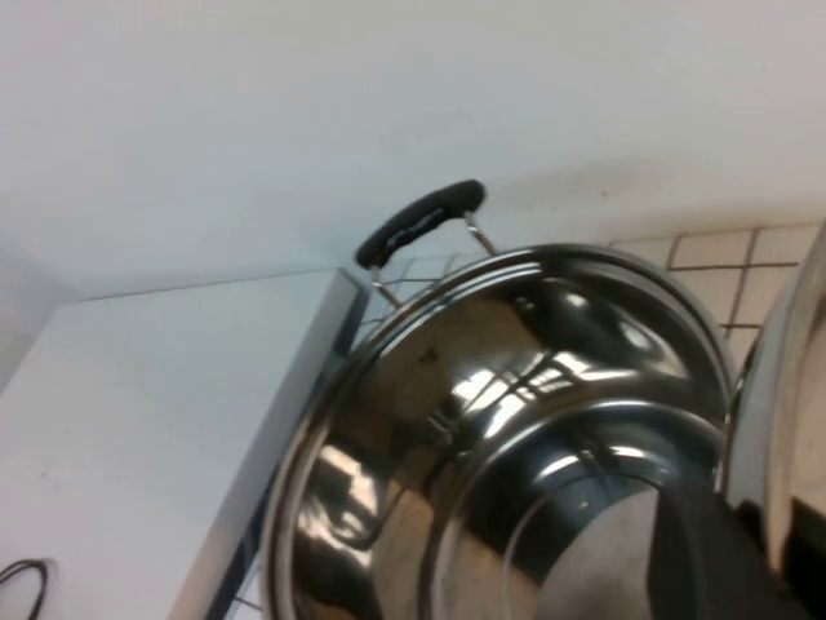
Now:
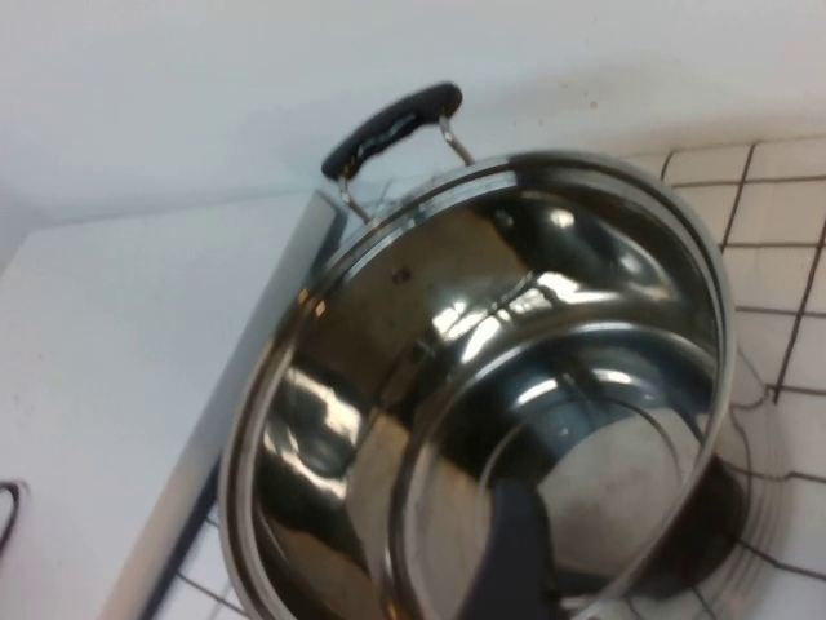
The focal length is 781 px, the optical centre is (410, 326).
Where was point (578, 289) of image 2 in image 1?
[594, 368]
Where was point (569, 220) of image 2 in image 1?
[584, 304]
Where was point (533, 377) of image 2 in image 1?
[554, 452]
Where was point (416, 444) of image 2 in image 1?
[442, 519]
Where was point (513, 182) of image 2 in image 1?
[533, 270]
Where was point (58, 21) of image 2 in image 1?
[102, 117]
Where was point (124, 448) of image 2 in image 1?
[151, 521]
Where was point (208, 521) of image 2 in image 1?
[238, 599]
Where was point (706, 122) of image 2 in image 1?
[710, 211]
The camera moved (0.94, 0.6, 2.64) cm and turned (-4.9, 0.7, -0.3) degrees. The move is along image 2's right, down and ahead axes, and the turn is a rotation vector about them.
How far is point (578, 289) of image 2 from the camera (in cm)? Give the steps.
Match in image 1: (594, 368)
Lens distortion: small
Corrected for the turn = (594, 368) rotated by (4.9, -0.7, 0.3) degrees = (584, 302)
Disparity in y = 302 - 289 = 13 px
Pixels from centre = 302 - 326 = -24 px
Depth = (focal length * move down - pixels from centre * move ahead) / disparity = (781 * 0.6 - (-24) * 2.64) / 13 = (468.6 - (-63.36)) / 13 = 531.96 / 13 = 40.9 cm
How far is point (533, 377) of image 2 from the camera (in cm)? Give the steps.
Match in image 1: (554, 452)
Lens distortion: small
Corrected for the turn = (554, 452) rotated by (4.9, -0.7, 0.3) degrees = (542, 385)
Disparity in x = 542 - 533 = 9 px, too small to triangulate
Depth: about 44.0 cm
